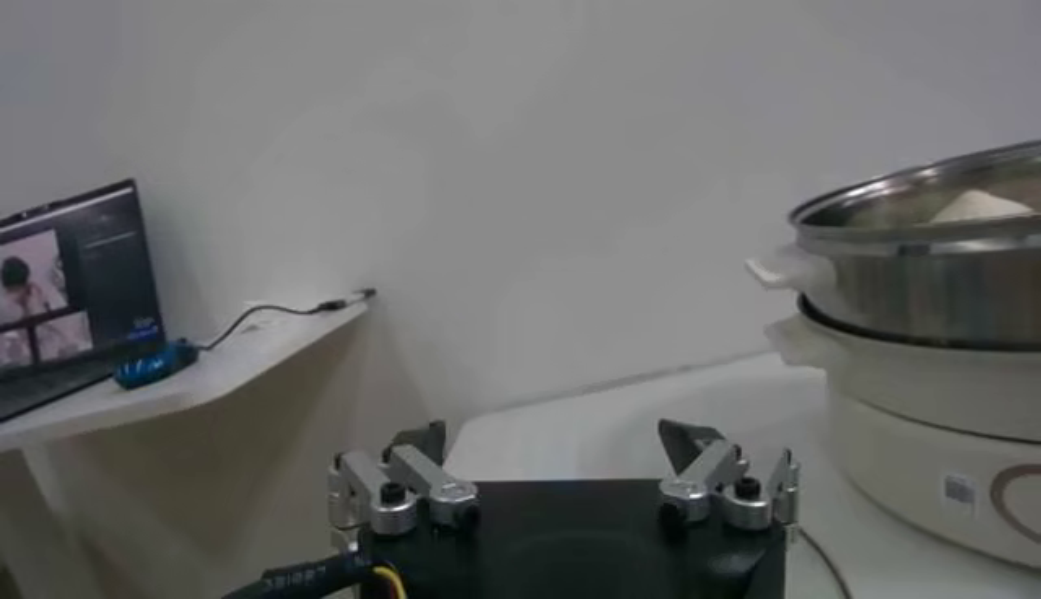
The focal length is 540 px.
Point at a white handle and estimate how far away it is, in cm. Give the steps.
Position in the image: (789, 269)
Opposite edges: (745, 263), (833, 271)
Apparent span = √((833 - 745)² + (271 - 263)²) = 88 px
Real span ≈ 6.7 cm
Distance = focal length · real span / apparent span = 540 · 6.7 / 88 = 41.1 cm
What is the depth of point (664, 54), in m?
0.652
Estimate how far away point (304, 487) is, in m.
0.862
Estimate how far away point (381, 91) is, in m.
0.707
